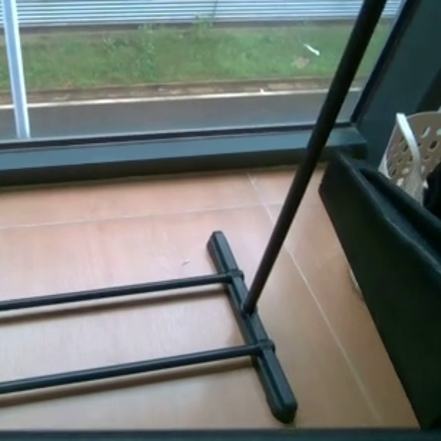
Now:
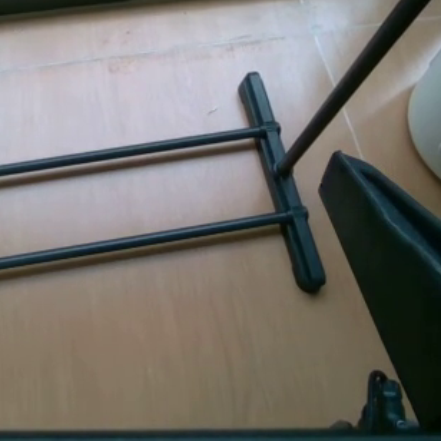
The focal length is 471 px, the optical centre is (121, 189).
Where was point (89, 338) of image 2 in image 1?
out of view
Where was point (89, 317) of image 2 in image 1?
out of view
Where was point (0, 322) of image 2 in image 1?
out of view
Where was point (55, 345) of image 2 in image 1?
out of view
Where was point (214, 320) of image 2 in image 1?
out of view
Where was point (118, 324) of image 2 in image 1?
out of view
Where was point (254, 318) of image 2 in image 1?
out of view
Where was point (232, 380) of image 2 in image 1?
out of view
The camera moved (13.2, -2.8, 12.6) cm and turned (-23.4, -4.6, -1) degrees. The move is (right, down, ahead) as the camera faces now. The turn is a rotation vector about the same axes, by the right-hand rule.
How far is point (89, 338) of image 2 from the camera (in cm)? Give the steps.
Same point in image 1: out of view, so can't triangulate
Depth by eye ≈ 65.0 cm
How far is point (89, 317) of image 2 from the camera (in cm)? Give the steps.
Same point in image 1: out of view, so can't triangulate
Depth by eye ≈ 66.0 cm
